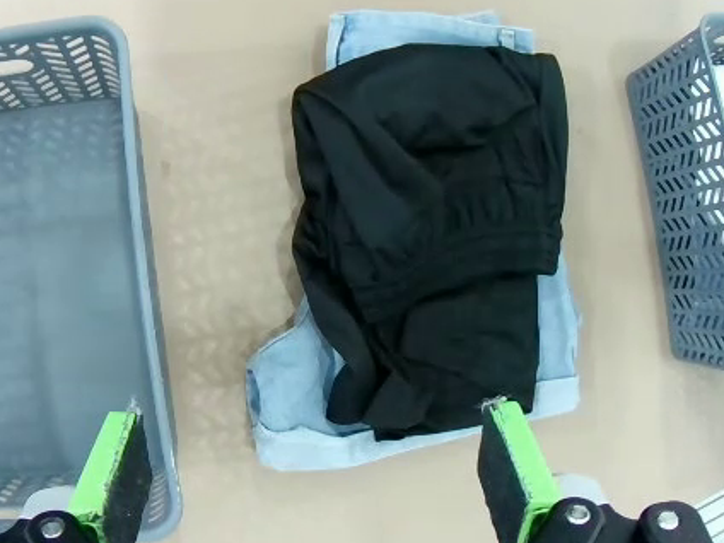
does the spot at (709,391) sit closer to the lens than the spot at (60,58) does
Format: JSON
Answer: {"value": false}
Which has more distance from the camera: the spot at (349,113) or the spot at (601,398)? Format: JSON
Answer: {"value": "spot at (601,398)"}
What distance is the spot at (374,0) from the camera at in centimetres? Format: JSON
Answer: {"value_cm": 48.0}
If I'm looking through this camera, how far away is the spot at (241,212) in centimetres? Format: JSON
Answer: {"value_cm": 45.3}
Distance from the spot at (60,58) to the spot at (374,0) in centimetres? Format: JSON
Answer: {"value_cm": 26.2}
